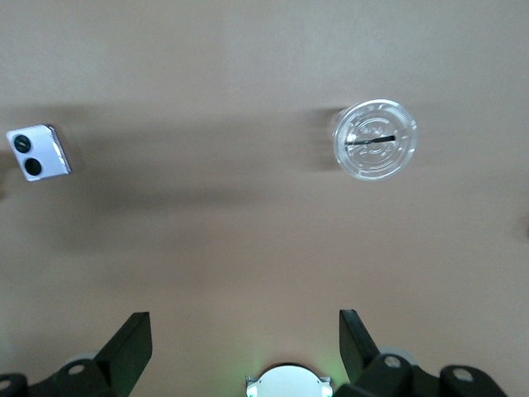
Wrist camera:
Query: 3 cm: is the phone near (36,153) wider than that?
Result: Yes.
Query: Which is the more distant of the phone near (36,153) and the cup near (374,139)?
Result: The phone.
